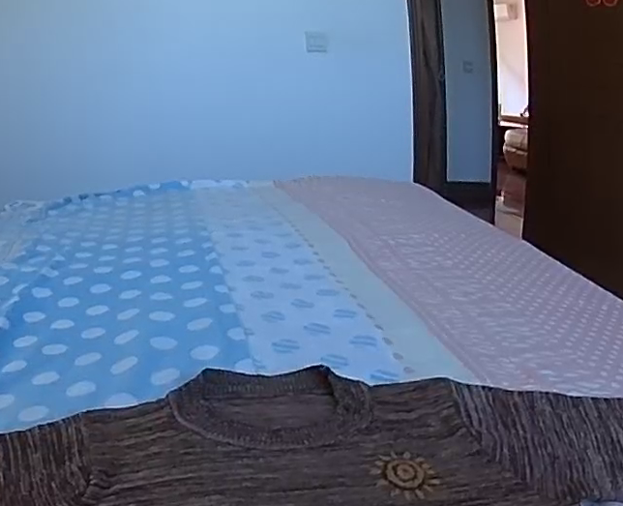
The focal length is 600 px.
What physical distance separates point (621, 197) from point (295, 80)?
58.91 inches

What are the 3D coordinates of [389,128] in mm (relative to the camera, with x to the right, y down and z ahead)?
(360, -560, 2606)

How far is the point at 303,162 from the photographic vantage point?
2.546 metres

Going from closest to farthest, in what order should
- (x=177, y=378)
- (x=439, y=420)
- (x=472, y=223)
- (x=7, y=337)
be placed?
(x=439, y=420)
(x=177, y=378)
(x=7, y=337)
(x=472, y=223)

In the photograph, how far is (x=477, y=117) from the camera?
4.486 metres

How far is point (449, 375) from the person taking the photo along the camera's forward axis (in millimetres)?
585

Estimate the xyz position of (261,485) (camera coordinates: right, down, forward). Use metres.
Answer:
(-0.033, 0.165, 0.401)

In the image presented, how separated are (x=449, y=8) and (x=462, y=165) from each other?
4.029 feet

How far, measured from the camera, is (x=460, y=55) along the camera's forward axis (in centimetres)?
434.6

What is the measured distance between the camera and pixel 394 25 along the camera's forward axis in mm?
2495

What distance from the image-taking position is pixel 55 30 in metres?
2.139

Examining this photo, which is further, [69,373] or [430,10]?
[430,10]

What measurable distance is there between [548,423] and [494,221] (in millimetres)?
4037

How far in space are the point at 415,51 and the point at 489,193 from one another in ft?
7.577

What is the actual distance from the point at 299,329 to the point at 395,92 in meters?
2.100

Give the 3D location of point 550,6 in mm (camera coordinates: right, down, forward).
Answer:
(1251, -1280, 2651)

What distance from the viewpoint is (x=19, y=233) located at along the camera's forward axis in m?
1.158

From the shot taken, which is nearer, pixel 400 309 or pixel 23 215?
pixel 400 309

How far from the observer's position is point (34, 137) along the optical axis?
222.1 cm

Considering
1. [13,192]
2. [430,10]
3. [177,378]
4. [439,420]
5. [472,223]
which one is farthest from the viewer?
[430,10]

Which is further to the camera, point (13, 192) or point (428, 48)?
point (428, 48)

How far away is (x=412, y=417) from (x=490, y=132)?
4420 mm

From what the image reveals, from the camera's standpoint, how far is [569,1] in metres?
2.505
